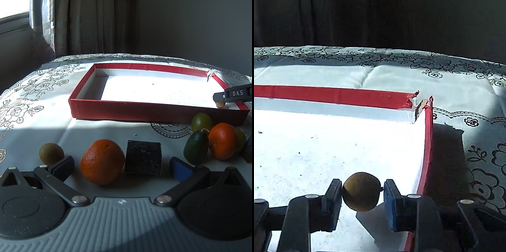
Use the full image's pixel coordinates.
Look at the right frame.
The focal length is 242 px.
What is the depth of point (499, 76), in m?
0.39
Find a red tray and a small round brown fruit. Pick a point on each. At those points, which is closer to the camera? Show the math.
Red tray: pixel (313, 93), depth ≈ 27.6 cm
Small round brown fruit: pixel (362, 195), depth ≈ 12.7 cm
Depths: 12.7 < 27.6
Closer to the camera: small round brown fruit
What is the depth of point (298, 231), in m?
0.07
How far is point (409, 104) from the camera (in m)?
0.25
